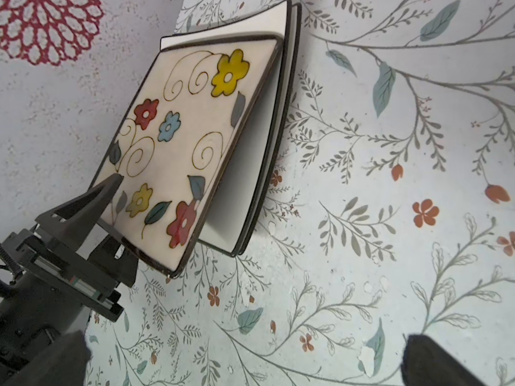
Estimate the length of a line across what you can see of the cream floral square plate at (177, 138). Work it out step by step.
Real size ≈ 21.4 cm
Edges: (128, 247), (220, 42)
Apparent size = sqrt((220 - 128)^2 + (247 - 42)^2) = 225 px
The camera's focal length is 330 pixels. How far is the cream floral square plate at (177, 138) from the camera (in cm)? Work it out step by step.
Distance = focal length * real size / apparent size = 330 * 21.4 / 225 = 31.4 cm
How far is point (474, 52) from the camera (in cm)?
21.2
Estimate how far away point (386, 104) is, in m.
0.245
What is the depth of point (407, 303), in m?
0.209
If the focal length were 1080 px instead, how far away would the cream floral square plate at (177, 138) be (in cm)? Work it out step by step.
Distance = focal length * real size / apparent size = 1080 * 21.4 / 225 = 102.7 cm
